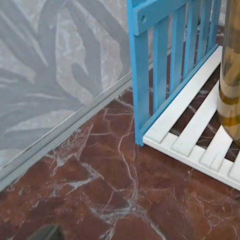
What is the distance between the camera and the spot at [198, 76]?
Close to 35.0 cm.
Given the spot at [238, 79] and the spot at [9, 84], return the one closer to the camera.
That's the spot at [238, 79].
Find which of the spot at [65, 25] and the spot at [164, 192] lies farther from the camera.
The spot at [65, 25] is the more distant one.
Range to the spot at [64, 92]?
Its depth is about 39.4 cm.
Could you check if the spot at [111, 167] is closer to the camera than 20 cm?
No.
